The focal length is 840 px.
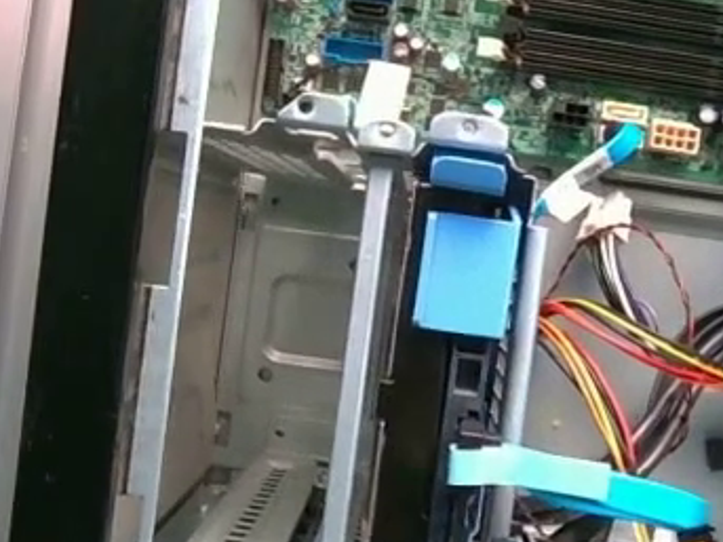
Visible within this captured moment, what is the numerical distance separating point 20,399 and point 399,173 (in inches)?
9.26

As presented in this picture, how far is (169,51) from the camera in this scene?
173mm

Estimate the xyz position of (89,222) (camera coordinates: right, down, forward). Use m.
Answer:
(-0.053, -0.010, 0.172)

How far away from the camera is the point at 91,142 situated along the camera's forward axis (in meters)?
0.171

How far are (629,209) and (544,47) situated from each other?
7.1 cm

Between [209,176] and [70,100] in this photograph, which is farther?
[209,176]

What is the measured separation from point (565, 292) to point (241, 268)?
13.0 centimetres

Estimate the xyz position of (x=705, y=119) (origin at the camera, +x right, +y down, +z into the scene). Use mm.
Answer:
(130, -58, 303)

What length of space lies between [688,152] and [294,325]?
169mm

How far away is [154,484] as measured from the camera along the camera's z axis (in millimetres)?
180

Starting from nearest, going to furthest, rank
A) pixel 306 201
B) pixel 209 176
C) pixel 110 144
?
pixel 110 144
pixel 209 176
pixel 306 201

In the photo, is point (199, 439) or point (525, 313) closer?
point (525, 313)

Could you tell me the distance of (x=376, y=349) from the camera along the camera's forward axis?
0.636 feet

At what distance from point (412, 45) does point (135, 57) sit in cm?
16.0

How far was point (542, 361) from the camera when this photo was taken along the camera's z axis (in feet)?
1.098

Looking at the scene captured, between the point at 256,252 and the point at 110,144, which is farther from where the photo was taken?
the point at 256,252

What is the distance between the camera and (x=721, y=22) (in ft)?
1.001

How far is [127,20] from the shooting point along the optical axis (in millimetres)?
170

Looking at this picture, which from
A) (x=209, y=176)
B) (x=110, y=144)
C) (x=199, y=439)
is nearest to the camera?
(x=110, y=144)

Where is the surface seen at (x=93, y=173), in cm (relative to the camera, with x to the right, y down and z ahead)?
(-5.2, -1.9, 17.1)

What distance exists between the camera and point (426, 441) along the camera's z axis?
18.8 cm

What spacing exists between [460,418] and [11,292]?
23.5 cm

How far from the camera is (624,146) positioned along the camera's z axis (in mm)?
269
